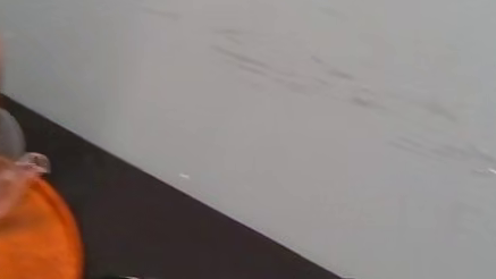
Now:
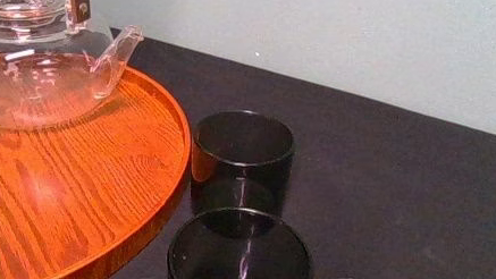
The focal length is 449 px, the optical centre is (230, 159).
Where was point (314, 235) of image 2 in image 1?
out of view
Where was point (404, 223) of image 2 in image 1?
out of view
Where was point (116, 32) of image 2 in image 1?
[46, 123]
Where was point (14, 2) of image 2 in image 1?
out of view
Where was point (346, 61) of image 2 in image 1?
[273, 206]
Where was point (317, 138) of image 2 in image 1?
out of view
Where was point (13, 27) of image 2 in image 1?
out of view
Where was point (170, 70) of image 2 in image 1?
[89, 182]
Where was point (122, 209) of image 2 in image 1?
out of view
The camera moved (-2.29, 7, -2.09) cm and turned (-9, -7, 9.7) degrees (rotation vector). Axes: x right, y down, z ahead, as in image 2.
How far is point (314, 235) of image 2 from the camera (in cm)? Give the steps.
Same point in image 1: out of view, so can't triangulate
Depth by eye ≈ 30.4 cm
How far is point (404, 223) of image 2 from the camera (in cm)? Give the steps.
Same point in image 1: out of view, so can't triangulate
Depth by eye ≈ 32.1 cm
